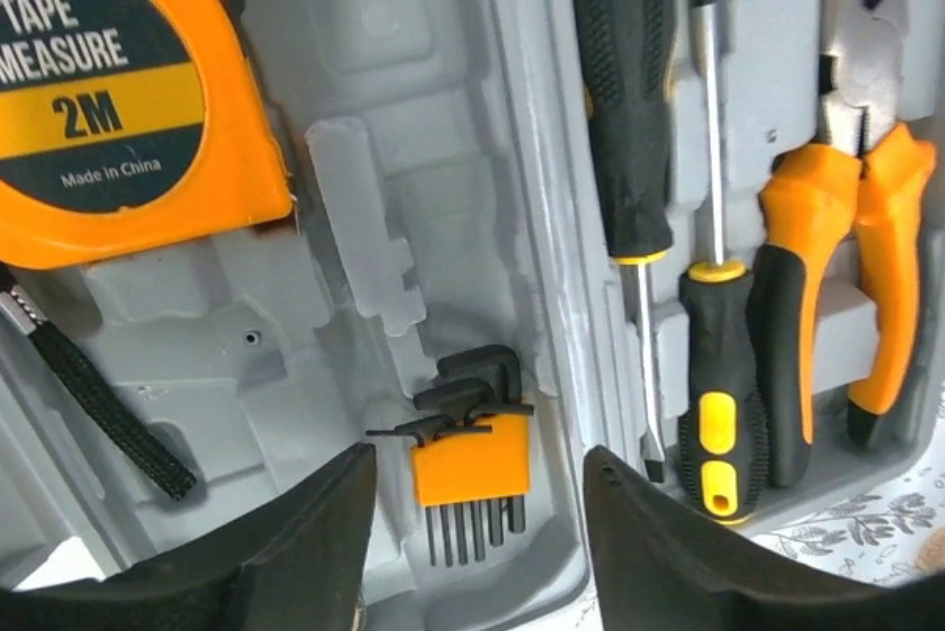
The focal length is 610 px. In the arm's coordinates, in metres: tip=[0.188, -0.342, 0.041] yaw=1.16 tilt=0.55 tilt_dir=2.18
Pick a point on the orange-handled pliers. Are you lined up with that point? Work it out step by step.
Orange-handled pliers: at (858, 179)
Going straight down, the gripper lands at: (459, 431)
Offset right in the picture ≈ 0.109 m
Offset up in the picture ≈ 0.063 m
Picture right, in the arm's axes = (cos(yaw), sin(yaw)) = (cos(1.16), sin(1.16)) = (0.399, 0.917)
Picture up, in the arm's axes = (-sin(yaw), cos(yaw)) = (-0.917, 0.399)
Move = offset right × picture right + offset up × picture up = 0.109 × (0.399, 0.917) + 0.063 × (-0.917, 0.399) = (-0.014, 0.125) m
Target = tip + move = (0.188, -0.342) + (-0.014, 0.125) = (0.174, -0.217) m
Length of the move = √((-0.014)² + 0.125²) = 0.126 m
Lined up (within 0.02 m)? 0.126 ≥ 0.02, so no
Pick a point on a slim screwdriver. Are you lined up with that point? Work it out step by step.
Slim screwdriver: at (723, 429)
Going straight down, the gripper lands at: (459, 431)
Offset right in the picture ≈ 0.074 m
Offset up in the picture ≈ -0.004 m
Picture right, in the arm's axes = (cos(yaw), sin(yaw)) = (cos(1.16), sin(1.16)) = (0.399, 0.917)
Picture up, in the arm's axes = (-sin(yaw), cos(yaw)) = (-0.917, 0.399)
Move = offset right × picture right + offset up × picture up = 0.074 × (0.399, 0.917) + (-0.004) × (-0.917, 0.399) = (0.033, 0.066) m
Target = tip + move = (0.188, -0.342) + (0.033, 0.066) = (0.221, -0.276) m
Length of the move = √(0.033² + 0.066²) = 0.074 m
Lined up (within 0.02 m)? 0.074 ≥ 0.02, so no
